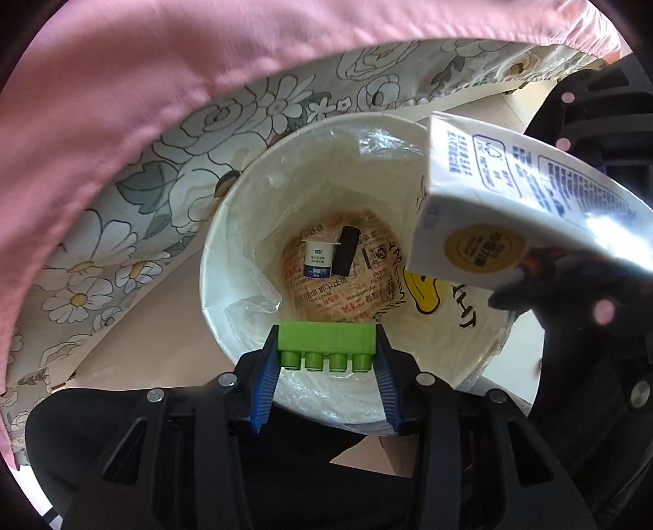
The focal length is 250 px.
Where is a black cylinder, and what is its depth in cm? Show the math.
Position in the image: (346, 255)
Opposite edges: (338, 275), (353, 226)
Span in the image = √((353 − 338)² + (275 − 226)²) = 51 px
Real span ≈ 8.8 cm
Depth = focal length × real span / span in the image = 250 × 8.8 / 51 = 43.1 cm
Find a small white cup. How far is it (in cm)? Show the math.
Position in the image: (318, 259)
Opposite edges: (315, 278), (321, 241)
Span in the image = √((321 − 315)² + (278 − 241)²) = 37 px
Real span ≈ 5.9 cm
Depth = focal length × real span / span in the image = 250 × 5.9 / 37 = 39.9 cm
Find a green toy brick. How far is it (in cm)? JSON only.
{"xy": [327, 341], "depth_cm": 10.4}
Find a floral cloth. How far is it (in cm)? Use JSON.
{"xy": [163, 195], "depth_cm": 11.1}
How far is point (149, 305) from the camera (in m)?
0.501
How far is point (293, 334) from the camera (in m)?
0.105
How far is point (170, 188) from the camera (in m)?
0.113
